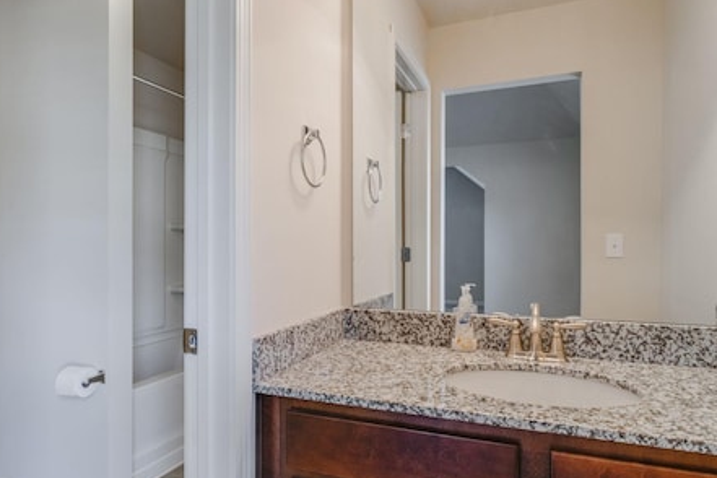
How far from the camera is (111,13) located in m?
1.88

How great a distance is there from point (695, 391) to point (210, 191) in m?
1.11

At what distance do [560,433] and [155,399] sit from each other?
2137 millimetres

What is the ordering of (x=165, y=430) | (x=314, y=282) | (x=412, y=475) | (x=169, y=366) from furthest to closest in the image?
(x=169, y=366)
(x=165, y=430)
(x=314, y=282)
(x=412, y=475)

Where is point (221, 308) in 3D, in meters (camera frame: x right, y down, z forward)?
(-0.30, 0.15, 1.03)

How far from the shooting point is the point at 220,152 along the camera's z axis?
1034 millimetres

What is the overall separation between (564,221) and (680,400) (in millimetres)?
633

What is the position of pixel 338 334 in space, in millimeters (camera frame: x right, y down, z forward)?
(-68, 306, 1536)

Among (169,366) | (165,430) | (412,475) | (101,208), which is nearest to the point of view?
(412,475)

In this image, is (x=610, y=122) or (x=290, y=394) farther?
(x=610, y=122)

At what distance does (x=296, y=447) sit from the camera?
3.43 ft

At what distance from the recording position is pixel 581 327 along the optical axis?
1.37 metres

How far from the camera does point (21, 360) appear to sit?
2018mm

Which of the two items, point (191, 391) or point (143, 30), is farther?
point (143, 30)

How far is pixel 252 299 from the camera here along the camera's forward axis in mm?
1087

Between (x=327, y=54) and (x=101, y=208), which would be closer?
(x=327, y=54)

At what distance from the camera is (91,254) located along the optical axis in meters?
1.89

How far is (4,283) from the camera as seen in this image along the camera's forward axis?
81.2 inches

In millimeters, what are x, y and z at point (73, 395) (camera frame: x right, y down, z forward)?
(-1149, 634, 1827)

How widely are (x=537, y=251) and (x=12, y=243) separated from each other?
7.14 feet

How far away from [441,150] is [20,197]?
183 cm

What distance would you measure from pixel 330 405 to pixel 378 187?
85cm

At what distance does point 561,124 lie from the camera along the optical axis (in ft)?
4.99
